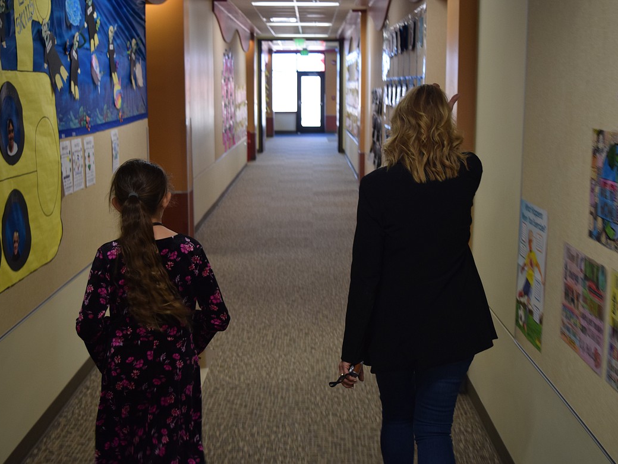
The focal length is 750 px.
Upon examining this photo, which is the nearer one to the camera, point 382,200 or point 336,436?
point 382,200

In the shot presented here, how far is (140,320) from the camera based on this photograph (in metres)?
2.09

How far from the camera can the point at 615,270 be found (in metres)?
1.87

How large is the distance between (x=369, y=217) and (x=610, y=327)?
2.35ft

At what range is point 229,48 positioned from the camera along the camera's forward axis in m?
12.2

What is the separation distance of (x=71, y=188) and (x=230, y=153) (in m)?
8.42

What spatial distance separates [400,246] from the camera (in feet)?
7.13

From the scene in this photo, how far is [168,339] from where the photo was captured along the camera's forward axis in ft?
6.99

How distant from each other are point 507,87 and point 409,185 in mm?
1132

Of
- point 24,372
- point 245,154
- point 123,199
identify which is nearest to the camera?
point 123,199

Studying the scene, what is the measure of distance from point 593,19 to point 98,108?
3165 mm

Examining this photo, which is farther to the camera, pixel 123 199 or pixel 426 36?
pixel 426 36

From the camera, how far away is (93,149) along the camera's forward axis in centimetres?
433

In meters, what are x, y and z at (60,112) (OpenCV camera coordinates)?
(-1.20, -0.58, 3.64)

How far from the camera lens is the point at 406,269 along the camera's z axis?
2.18m

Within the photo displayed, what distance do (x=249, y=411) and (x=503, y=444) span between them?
4.04ft

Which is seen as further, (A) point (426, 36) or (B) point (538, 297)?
(A) point (426, 36)

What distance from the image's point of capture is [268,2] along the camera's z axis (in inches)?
421

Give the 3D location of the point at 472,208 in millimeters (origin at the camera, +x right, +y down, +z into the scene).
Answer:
(837, -120, 3815)

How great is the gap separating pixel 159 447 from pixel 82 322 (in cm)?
42

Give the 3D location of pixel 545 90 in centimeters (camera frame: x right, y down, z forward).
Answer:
(79, -47, 248)

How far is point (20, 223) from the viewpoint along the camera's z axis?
306cm

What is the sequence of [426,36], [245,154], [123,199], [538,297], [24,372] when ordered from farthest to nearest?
[245,154] > [426,36] > [24,372] > [538,297] > [123,199]
